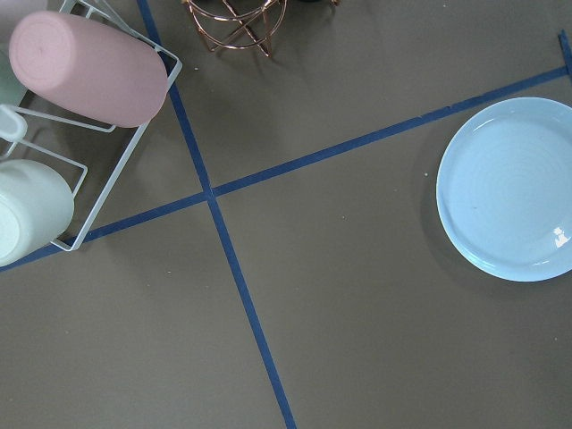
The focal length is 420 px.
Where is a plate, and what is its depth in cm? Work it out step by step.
Position in the image: (505, 169)
Opposite edges: (504, 101), (504, 278)
Size in the image = 278 − 101 = 177 px
Real size ≈ 18.1 cm
Depth = focal length × real size ÷ size in the image = 420 × 18.1 ÷ 177 = 42.9 cm
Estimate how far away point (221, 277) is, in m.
0.437
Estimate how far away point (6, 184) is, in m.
0.292
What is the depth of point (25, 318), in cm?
43.8
